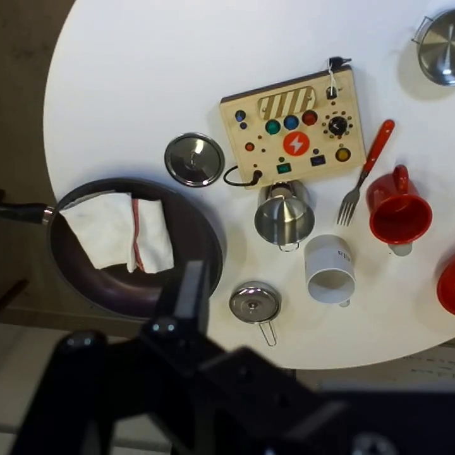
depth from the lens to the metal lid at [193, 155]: 29.9 inches
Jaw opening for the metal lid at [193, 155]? 3.9 inches
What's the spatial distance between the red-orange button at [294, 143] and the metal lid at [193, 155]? 6.8 inches
